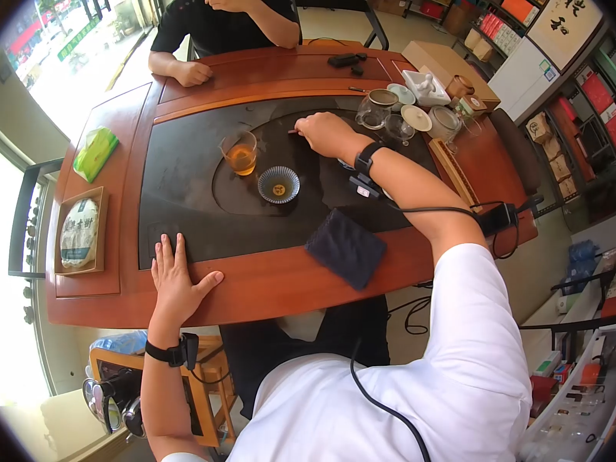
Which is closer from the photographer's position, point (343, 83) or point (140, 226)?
point (140, 226)

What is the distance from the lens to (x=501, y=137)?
67.2cm

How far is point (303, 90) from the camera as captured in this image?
0.585 metres

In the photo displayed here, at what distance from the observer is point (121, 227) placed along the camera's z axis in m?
0.425

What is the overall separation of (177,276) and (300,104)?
0.502 meters

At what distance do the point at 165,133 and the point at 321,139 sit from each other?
428mm

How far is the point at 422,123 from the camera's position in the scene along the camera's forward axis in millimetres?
519

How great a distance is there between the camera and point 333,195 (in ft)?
1.678

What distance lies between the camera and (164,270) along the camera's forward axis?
0.392 metres

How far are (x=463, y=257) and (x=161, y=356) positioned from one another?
0.464m

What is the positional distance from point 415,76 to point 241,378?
0.985 m

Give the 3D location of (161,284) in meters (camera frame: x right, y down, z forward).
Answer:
(-0.277, 0.100, 0.377)

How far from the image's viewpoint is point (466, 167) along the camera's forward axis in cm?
59.2

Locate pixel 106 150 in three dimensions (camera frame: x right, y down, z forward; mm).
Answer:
(-558, -220, 447)

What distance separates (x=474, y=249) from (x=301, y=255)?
12.02 inches

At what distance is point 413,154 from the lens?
569 millimetres

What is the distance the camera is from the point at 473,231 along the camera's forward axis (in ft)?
0.883

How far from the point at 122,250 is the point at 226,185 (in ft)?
0.941

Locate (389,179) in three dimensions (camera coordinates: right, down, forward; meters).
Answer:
(0.130, -0.083, 0.359)
